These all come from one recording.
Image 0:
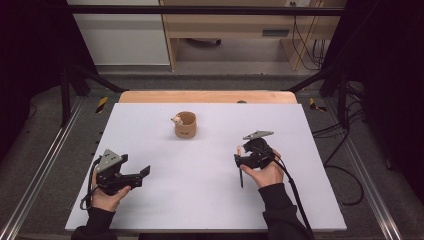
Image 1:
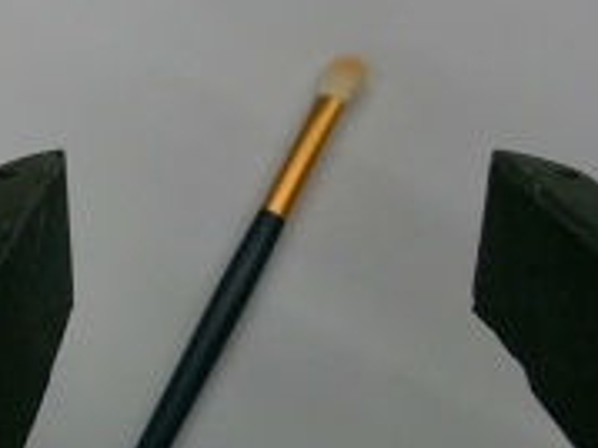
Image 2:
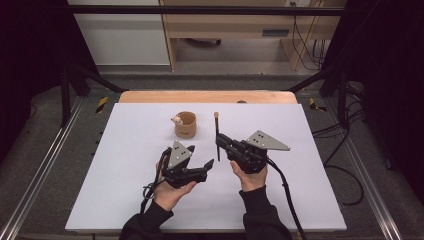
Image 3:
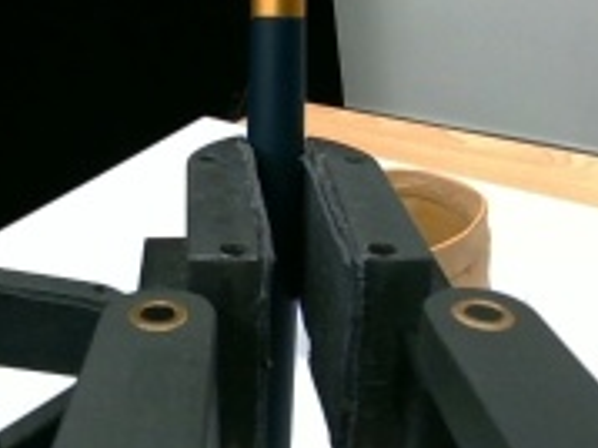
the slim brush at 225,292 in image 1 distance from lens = 0.168 meters
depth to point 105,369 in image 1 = 0.162 meters
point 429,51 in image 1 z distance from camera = 0.196 meters
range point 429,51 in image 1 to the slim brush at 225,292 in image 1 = 0.085 meters
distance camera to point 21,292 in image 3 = 0.169 meters
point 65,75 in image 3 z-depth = 1.182 meters
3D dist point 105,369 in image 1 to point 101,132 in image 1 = 0.058 meters
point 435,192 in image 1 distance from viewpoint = 0.184 meters
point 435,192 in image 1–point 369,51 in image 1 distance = 0.042 meters
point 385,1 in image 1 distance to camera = 0.199 meters
